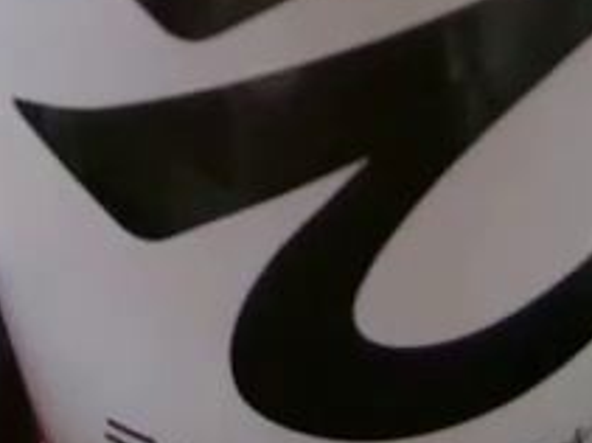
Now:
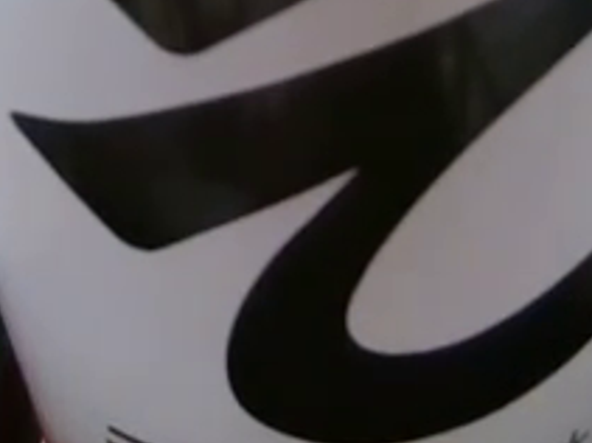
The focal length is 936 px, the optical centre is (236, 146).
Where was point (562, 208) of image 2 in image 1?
moved
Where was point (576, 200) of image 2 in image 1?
moved
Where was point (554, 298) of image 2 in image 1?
on the gripper
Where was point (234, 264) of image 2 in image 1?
moved
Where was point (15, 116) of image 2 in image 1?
on the gripper
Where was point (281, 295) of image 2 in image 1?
on the gripper
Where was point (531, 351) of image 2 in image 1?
on the gripper
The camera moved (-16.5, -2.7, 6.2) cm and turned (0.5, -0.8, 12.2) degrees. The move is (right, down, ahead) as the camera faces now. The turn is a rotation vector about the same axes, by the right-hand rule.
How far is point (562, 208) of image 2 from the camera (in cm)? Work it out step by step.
Same point in image 1: it moved, so can't triangulate
Estimated depth ≈ 6.1 cm
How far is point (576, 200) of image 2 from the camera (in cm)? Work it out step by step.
Same point in image 1: it moved, so can't triangulate
Estimated depth ≈ 6.1 cm
